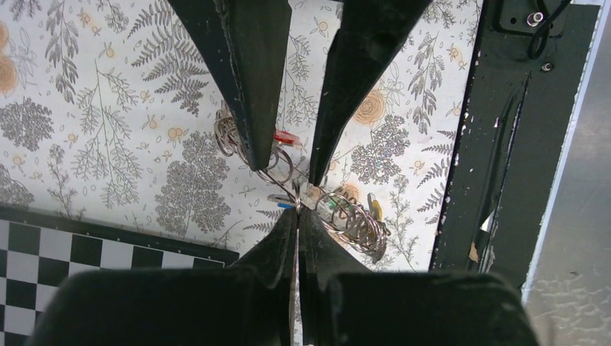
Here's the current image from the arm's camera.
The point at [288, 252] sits 9 centimetres from the camera.
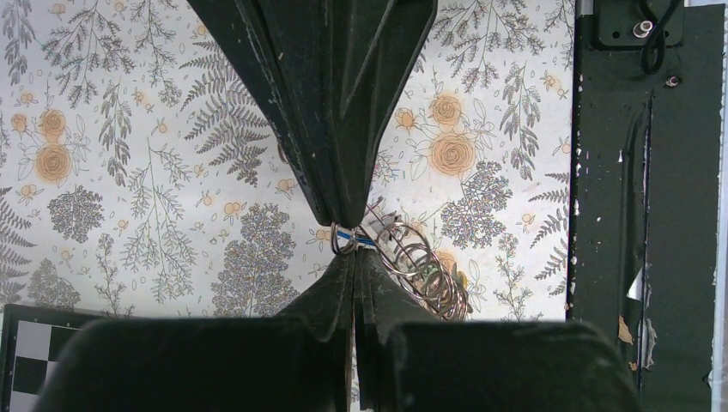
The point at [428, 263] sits 35 centimetres from the camera.
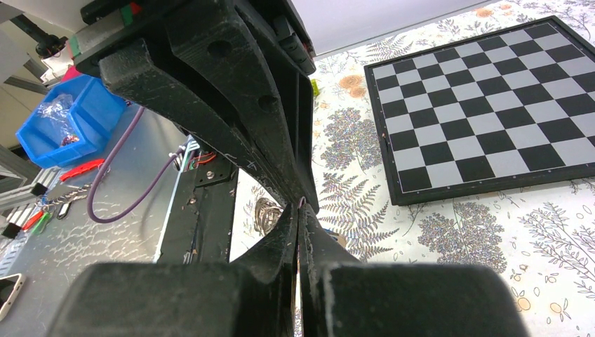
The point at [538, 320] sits 28 centimetres from the camera.
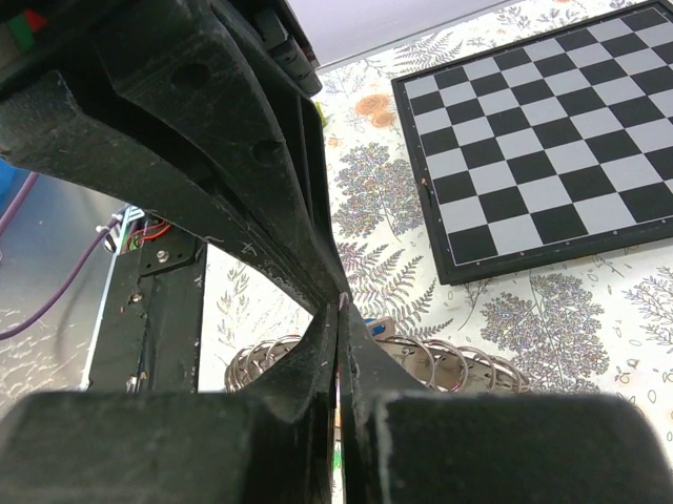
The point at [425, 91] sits 54 centimetres from the camera.
